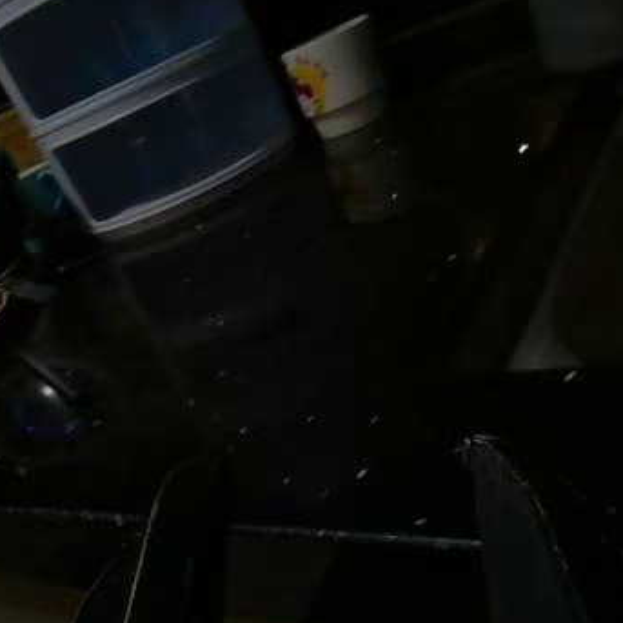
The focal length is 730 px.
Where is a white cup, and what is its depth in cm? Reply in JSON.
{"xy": [335, 69], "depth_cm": 63.0}
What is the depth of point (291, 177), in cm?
61.5
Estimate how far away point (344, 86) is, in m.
0.636
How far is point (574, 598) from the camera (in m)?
0.072
